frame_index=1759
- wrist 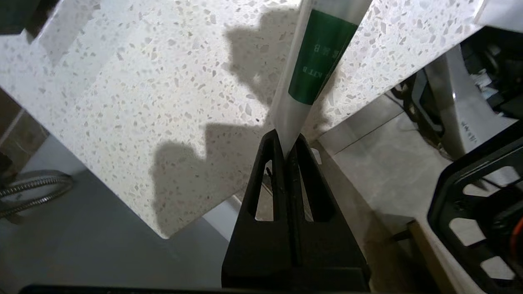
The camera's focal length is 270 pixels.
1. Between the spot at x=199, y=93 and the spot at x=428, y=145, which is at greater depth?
The spot at x=428, y=145, it's more distant.
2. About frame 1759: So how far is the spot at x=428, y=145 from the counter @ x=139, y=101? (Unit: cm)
It comes to 116.9 centimetres.
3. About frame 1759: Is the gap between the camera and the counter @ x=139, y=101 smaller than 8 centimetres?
Nope
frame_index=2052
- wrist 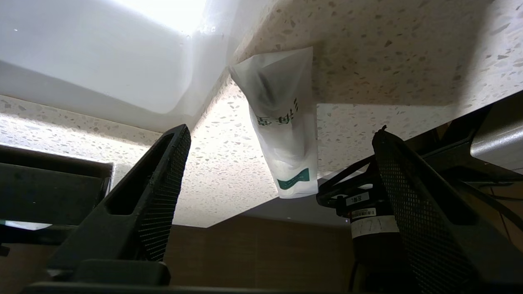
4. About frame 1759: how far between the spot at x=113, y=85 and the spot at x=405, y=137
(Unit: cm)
They're about 112.4 centimetres apart.
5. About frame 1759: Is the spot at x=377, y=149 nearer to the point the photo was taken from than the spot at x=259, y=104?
Nope
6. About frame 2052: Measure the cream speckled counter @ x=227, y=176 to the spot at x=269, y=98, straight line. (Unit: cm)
Around 15.4 centimetres.
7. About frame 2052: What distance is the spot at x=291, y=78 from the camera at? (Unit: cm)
It's 11.1 centimetres away.
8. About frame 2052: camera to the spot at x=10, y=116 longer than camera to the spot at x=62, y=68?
Nope
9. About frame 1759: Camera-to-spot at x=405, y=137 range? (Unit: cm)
108.3 centimetres, roughly.
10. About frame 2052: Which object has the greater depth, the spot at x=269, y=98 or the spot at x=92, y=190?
Looks like the spot at x=92, y=190.
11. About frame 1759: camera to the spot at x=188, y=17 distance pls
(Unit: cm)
It's 16.4 centimetres away.
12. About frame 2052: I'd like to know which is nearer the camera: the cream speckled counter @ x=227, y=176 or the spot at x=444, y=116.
The spot at x=444, y=116, by the look of it.
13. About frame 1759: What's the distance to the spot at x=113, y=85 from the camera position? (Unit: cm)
Maybe 19.1 centimetres.
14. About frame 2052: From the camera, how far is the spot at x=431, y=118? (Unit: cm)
16.2 centimetres or so.
